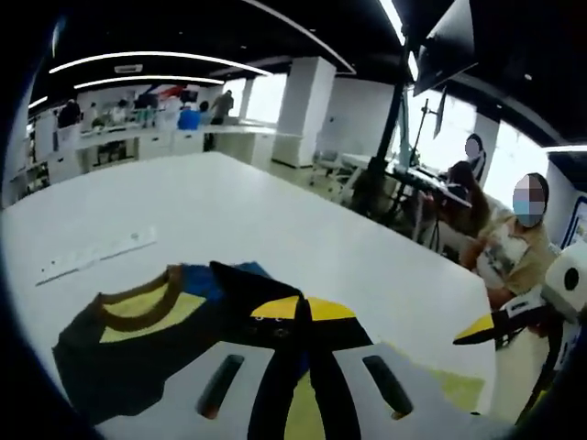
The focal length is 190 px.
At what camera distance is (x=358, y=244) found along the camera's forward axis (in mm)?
373

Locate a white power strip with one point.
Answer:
(96, 256)

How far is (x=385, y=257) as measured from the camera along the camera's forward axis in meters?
0.35

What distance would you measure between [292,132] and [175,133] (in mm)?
2657

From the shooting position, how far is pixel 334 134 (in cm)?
449.8

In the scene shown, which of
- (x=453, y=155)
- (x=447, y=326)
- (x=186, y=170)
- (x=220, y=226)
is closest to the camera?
(x=447, y=326)

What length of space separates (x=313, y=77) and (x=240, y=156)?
7.559 feet

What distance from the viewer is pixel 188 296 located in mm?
180

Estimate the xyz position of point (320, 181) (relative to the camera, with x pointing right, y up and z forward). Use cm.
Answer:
(33.4, 62.5, 345.3)

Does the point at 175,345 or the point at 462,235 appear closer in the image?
the point at 175,345

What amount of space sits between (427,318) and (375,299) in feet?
0.31

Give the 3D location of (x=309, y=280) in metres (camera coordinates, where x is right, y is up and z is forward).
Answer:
(0.011, -0.089, 0.261)

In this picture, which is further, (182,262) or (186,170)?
(186,170)

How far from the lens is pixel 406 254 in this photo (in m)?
0.37

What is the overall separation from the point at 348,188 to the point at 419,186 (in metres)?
1.64

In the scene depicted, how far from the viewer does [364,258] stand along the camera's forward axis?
1.089ft

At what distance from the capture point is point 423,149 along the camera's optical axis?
3.21 m

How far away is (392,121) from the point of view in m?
0.56
